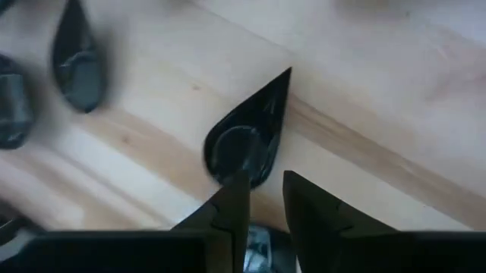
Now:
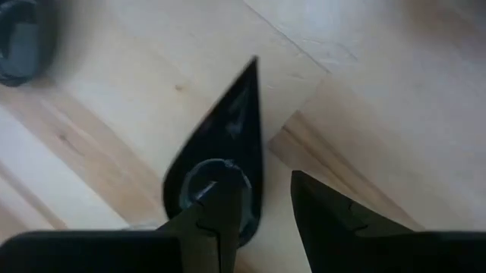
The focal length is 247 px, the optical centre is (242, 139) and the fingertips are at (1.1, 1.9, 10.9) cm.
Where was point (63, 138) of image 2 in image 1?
[126, 141]
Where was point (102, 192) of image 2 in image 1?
[161, 173]
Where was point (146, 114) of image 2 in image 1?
[178, 111]
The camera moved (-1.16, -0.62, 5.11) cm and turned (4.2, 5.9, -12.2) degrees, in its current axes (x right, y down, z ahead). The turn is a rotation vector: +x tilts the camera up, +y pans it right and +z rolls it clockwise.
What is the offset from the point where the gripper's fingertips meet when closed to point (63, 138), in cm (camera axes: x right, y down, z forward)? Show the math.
Match in image 1: (126, 141)
Lens distortion: small
With the camera's turn undone = (126, 141) rotated by (-4.2, -5.9, 12.2) degrees = (94, 131)
Parallax in x = 94 - 63 = 31 px
Pixels from centre = 94 - 242 = -148 px
Depth = (focal length * move right - pixels from centre * move ahead) / parallax = (247 * (-1.16) - (-148) * 5.11) / 31 = (-286.52 - (-756.28)) / 31 = 469.76 / 31 = 15.2 cm
Right of the camera ~ -11.2 cm
Down from the camera ~ -0.1 cm
From the fingertips = (right, down, depth) - fingertips = (-11.2, -0.1, 15.2) - (1.1, 1.9, 10.9) = (-12.3, -2.0, 4.3) cm
Is that point where the fingertips would close? no
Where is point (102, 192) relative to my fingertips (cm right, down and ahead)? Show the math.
Match in image 1: (161, 173)
Lens distortion: small
With the camera's turn undone = (161, 173) rotated by (-4.2, -5.9, 12.2) degrees = (123, 172)
Parallax in x = 123 - 102 = 21 px
Pixels from centre = 123 - 242 = -119 px
Depth = (focal length * move right - pixels from centre * move ahead) / parallax = (247 * (-1.16) - (-119) * 5.11) / 21 = (-286.52 - (-608.09)) / 21 = 321.57 / 21 = 15.3 cm
Right of the camera = (x - centre x) * depth / focal length = (102 - 242) * 15.3 / 247 = -8.7 cm
Down from the camera = (y - centre y) * depth / focal length = (192 - 139) * 15.3 / 247 = 3.3 cm
From the fingertips = (right, down, depth) - fingertips = (-8.7, 3.3, 15.3) - (1.1, 1.9, 10.9) = (-9.8, 1.4, 4.4) cm
Is that point where the fingertips would close? no
